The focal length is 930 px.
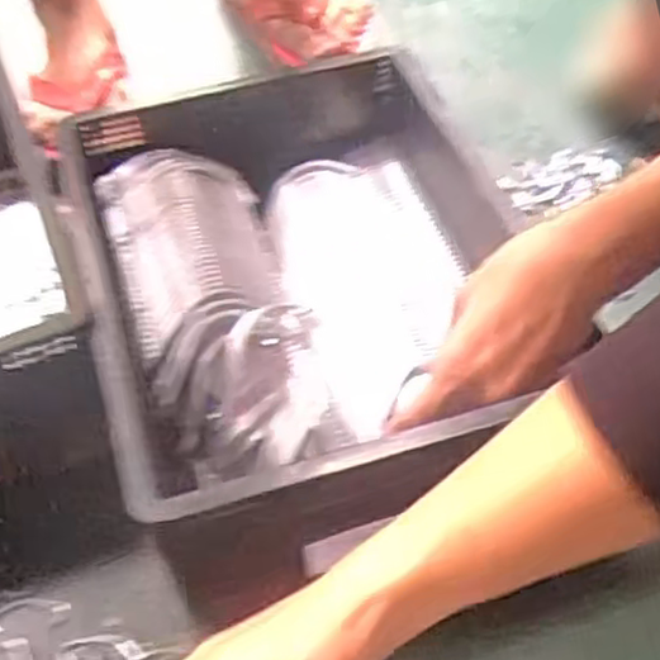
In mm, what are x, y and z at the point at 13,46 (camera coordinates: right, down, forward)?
(-265, -237, 816)

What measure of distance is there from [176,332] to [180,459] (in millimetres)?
72

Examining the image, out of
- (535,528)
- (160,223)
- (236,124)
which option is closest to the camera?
(535,528)

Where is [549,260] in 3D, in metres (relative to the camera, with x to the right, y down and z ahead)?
(0.103, -0.032, 0.434)

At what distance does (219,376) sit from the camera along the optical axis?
1.737ft

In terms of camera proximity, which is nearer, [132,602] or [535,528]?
[535,528]

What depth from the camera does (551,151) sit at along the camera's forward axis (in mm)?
755

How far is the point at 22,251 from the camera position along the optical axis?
67.5cm

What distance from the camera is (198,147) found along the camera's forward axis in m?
0.649

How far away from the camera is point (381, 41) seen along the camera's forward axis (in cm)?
85.1

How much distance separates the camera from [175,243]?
57.7cm

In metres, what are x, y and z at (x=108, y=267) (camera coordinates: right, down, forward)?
(-0.124, -0.034, 0.536)

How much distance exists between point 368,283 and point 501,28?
1.347ft

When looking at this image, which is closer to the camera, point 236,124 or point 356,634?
point 356,634

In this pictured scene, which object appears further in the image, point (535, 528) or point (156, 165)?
point (156, 165)

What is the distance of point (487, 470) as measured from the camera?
0.332 metres

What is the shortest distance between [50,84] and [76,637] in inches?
17.99

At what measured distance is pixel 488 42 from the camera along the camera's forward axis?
86.7 cm

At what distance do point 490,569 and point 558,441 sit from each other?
0.170 feet

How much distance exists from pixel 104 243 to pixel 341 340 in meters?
0.148

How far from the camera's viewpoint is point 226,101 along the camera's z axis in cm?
63.6

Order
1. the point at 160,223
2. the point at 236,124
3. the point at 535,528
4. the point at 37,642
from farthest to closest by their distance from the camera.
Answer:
the point at 236,124, the point at 160,223, the point at 37,642, the point at 535,528

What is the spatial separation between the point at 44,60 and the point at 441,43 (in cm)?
34.6
